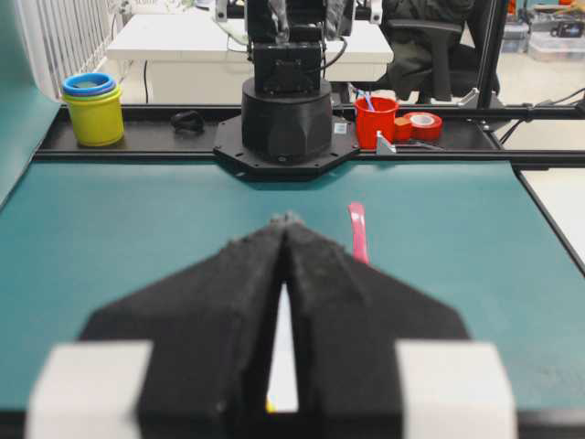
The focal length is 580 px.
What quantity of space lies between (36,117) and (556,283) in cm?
68.8

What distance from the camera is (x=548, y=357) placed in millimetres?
491

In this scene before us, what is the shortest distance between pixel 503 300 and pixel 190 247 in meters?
0.315

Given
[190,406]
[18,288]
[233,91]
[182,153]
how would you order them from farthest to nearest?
[233,91], [182,153], [18,288], [190,406]

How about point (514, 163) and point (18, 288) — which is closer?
point (18, 288)

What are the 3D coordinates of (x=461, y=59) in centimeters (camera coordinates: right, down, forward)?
(63.8, -55.4, 206.8)

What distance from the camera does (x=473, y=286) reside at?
565mm

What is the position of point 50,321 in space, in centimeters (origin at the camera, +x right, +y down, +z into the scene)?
(-20.6, 9.4, 51.7)

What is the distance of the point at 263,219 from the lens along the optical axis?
655mm

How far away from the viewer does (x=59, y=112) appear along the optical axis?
0.882m

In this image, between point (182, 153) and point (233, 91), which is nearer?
point (182, 153)

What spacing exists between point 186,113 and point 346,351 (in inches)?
32.51

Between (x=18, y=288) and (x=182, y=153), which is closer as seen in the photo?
(x=18, y=288)

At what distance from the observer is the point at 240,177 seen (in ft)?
2.407

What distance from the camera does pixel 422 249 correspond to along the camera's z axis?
2.010 feet

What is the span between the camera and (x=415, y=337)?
6.5cm

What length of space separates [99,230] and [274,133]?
237mm

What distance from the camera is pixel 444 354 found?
6.3cm

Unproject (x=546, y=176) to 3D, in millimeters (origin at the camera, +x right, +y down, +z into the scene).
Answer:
(380, -55, 834)

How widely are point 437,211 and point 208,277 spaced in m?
0.626

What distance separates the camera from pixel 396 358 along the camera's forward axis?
6.2cm

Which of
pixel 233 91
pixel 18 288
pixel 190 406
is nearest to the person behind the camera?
pixel 190 406

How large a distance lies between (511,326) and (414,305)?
49.5 centimetres
